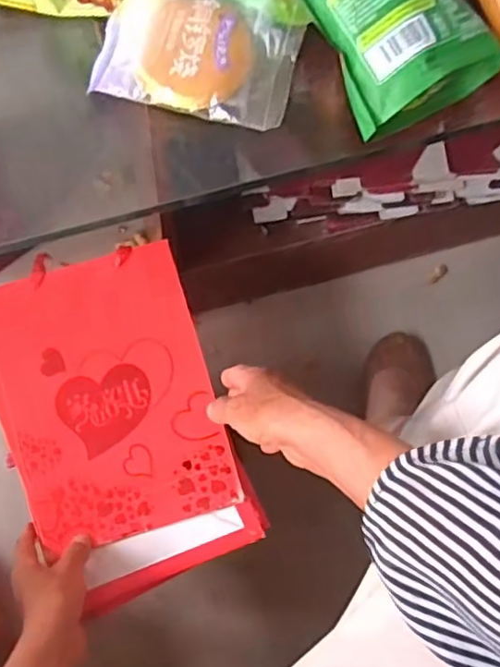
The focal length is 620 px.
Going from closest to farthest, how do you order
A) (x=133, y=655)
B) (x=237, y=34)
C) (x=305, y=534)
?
1. (x=237, y=34)
2. (x=133, y=655)
3. (x=305, y=534)

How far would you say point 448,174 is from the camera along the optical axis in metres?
0.86

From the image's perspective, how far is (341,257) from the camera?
0.87m

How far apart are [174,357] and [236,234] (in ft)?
0.98

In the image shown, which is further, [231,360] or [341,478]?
[231,360]

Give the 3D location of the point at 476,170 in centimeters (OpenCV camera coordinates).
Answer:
(28.1, -19.4, 87.0)

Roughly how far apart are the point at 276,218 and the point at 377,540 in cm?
55.1

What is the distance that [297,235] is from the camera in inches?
32.89

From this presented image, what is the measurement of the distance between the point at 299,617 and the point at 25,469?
442 mm

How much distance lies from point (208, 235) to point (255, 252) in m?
0.07

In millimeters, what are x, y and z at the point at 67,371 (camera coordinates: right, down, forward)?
(-170, 37, 568)

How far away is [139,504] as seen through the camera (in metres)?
0.54

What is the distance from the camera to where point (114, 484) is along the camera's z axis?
0.54 meters

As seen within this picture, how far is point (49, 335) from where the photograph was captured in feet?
1.88

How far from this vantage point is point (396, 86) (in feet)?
1.34

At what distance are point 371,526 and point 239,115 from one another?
272 mm

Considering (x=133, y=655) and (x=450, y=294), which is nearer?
(x=133, y=655)

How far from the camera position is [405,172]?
83.9 centimetres

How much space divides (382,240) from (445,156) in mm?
120

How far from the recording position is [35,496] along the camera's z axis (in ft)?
1.74

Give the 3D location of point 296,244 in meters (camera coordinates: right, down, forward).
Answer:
(0.056, -0.106, 0.837)

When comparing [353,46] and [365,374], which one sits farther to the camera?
[365,374]

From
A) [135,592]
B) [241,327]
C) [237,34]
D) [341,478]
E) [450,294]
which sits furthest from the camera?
[450,294]
